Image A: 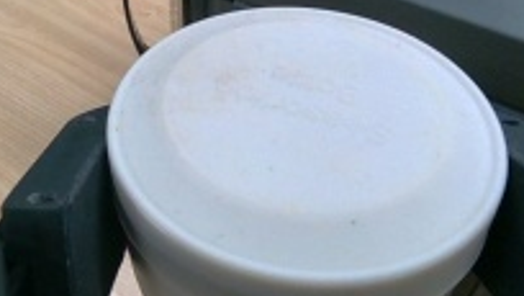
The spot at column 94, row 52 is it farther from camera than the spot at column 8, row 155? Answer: yes
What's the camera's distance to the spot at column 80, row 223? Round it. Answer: The spot at column 80, row 223 sits about 7 cm away.
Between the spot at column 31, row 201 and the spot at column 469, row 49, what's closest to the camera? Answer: The nearer one is the spot at column 31, row 201.
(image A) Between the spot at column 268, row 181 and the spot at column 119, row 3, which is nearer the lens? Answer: The spot at column 268, row 181 is nearer the lens.
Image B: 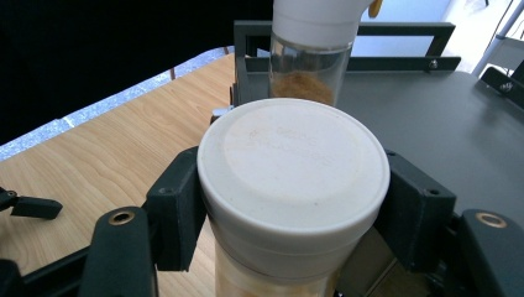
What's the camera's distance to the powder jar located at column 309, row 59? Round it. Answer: Depth: 18 cm.
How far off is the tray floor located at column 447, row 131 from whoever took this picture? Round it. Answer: Approximately 25 cm.
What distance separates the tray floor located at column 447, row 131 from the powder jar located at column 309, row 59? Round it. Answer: Approximately 16 cm.
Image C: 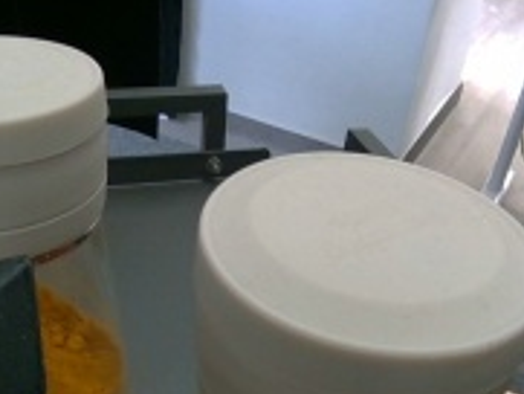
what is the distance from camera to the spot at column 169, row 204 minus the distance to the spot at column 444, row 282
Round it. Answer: It's 27 cm deeper.
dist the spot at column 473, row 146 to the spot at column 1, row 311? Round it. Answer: It comes to 214 cm.
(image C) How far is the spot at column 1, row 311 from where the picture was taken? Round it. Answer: Around 8 cm.
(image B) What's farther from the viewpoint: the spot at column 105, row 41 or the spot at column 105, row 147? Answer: It would be the spot at column 105, row 41.
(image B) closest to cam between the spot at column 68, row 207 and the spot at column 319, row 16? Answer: The nearer one is the spot at column 319, row 16.
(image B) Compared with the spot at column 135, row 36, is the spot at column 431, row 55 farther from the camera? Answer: no
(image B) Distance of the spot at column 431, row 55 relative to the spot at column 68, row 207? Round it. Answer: About 48 cm apart.
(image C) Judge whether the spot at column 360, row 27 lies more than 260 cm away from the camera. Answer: no
